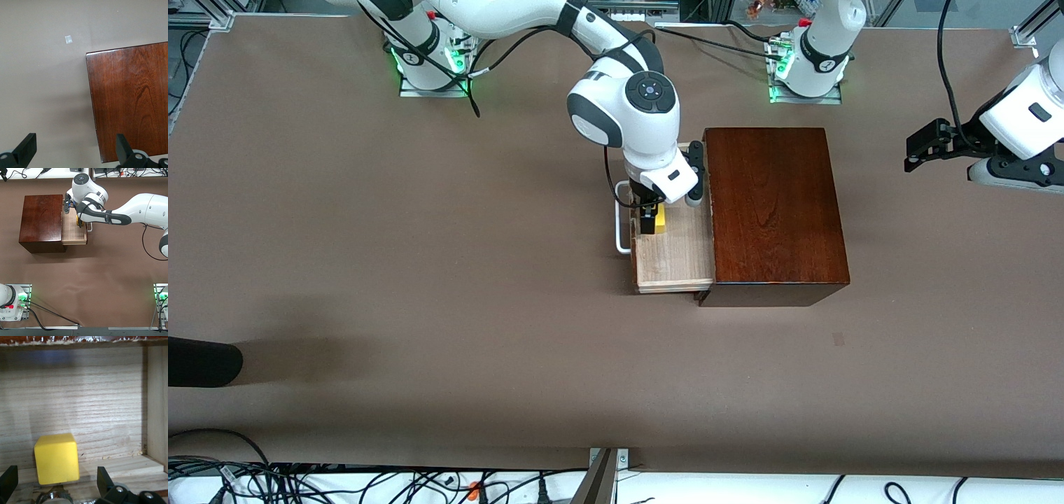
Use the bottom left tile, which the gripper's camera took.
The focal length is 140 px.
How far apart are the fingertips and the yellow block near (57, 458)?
0.021 meters
